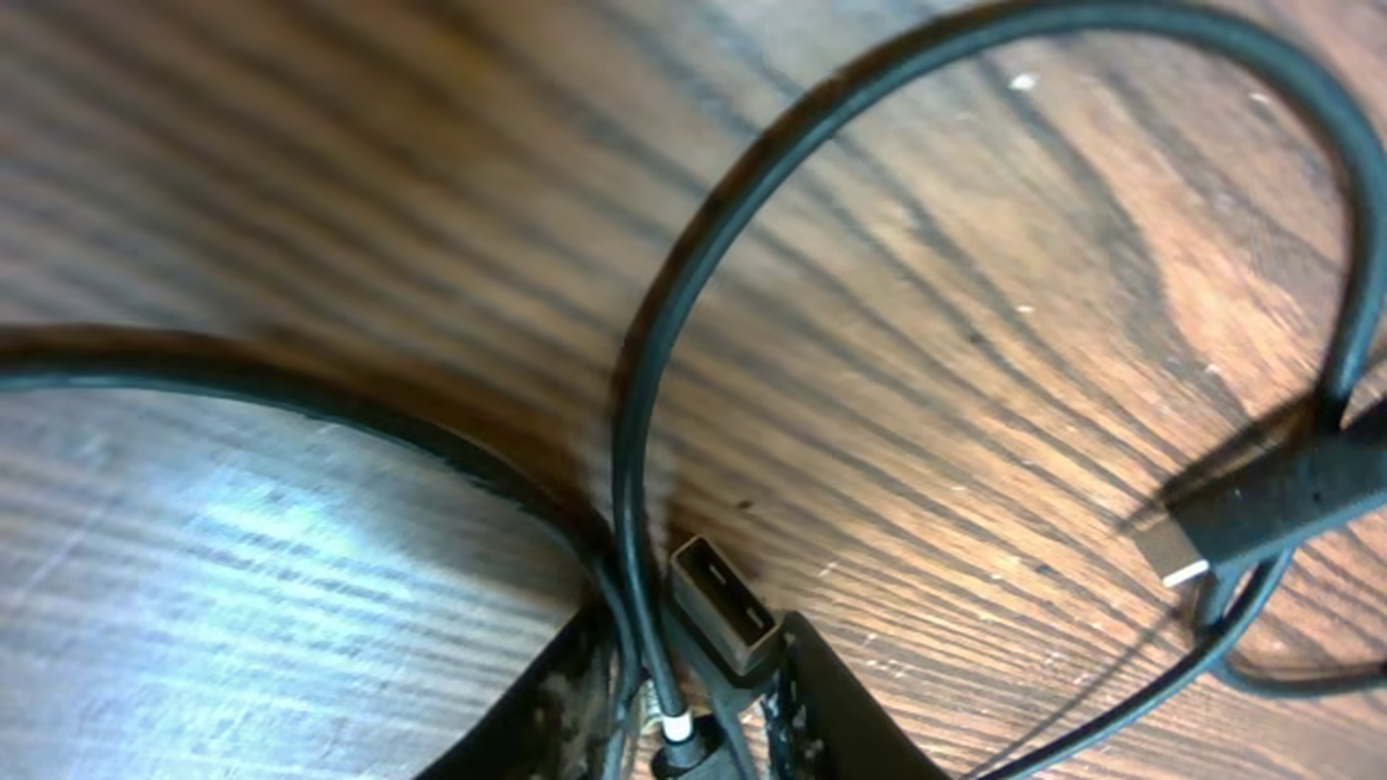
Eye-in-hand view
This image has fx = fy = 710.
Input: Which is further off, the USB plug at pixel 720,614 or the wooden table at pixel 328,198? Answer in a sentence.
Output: Of the USB plug at pixel 720,614 and the wooden table at pixel 328,198, the one with the larger depth is the USB plug.
